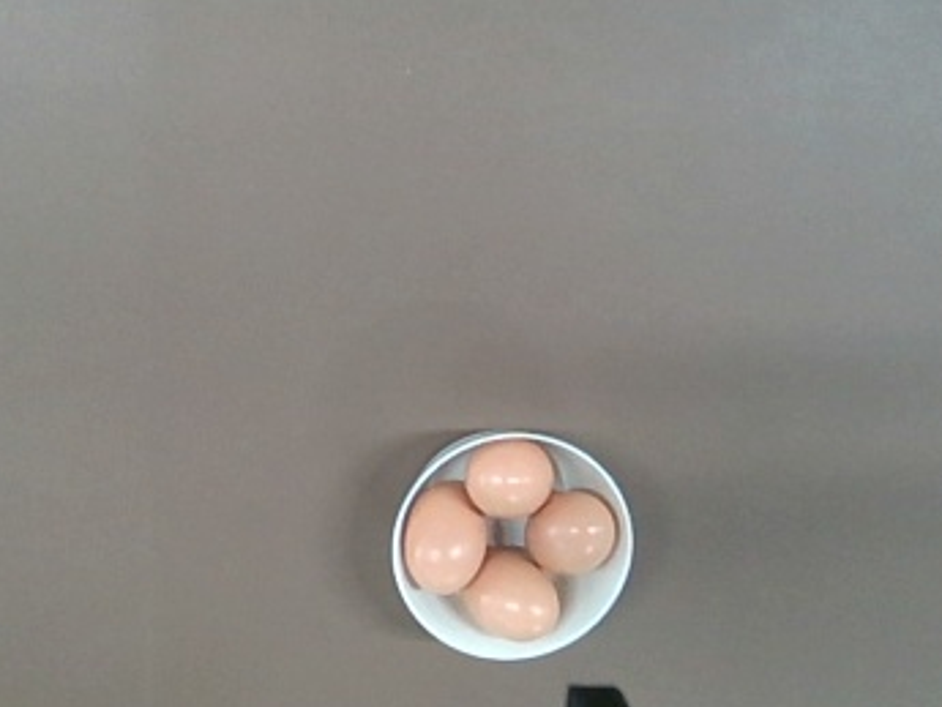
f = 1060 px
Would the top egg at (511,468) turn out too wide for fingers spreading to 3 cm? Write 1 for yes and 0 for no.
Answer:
1
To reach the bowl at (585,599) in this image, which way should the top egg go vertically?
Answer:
down
